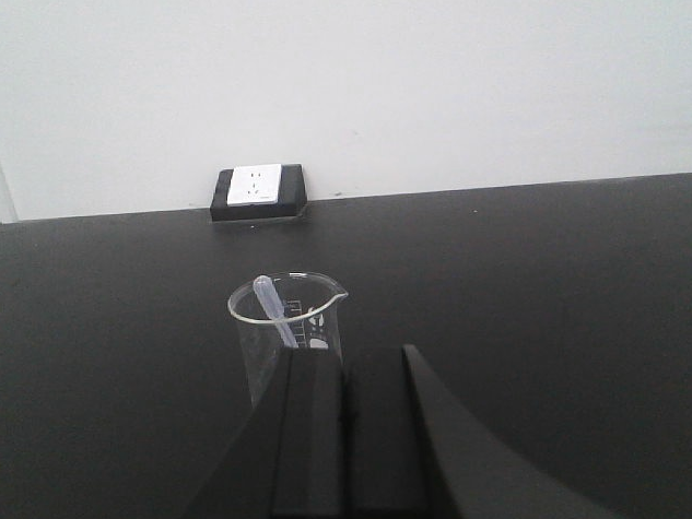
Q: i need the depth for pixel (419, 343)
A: 475mm
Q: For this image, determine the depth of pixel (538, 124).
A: 859mm
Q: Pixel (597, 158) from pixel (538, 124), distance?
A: 112mm
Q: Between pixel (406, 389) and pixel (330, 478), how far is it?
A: 26mm
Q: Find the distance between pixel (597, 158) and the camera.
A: 870mm
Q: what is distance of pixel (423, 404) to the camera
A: 94mm
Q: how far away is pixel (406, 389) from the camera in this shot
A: 98mm
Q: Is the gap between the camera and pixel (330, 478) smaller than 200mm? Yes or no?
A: yes
